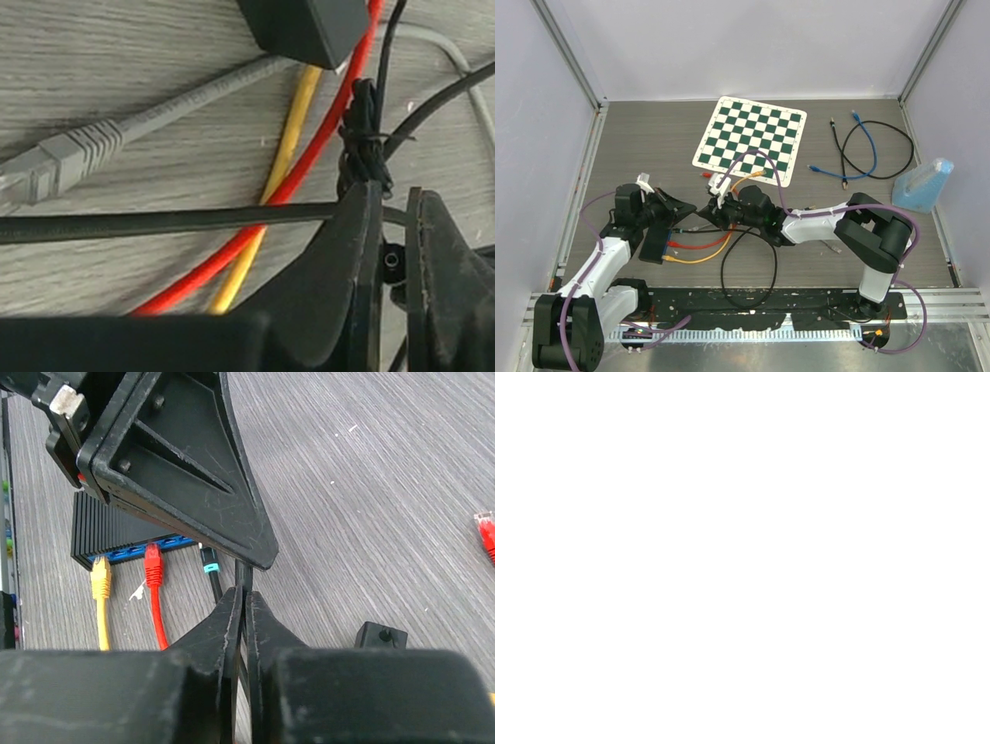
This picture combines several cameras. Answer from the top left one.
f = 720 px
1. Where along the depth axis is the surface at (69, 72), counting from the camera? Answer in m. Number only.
0.20
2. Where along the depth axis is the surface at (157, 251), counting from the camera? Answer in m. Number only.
0.25
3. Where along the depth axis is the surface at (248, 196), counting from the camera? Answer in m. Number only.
0.28
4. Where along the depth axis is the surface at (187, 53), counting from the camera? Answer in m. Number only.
0.23
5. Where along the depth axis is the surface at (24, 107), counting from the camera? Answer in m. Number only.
0.20
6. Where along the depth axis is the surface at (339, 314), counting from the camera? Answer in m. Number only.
0.08
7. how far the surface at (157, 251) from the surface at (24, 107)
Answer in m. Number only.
0.08
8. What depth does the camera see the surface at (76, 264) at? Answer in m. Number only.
0.23
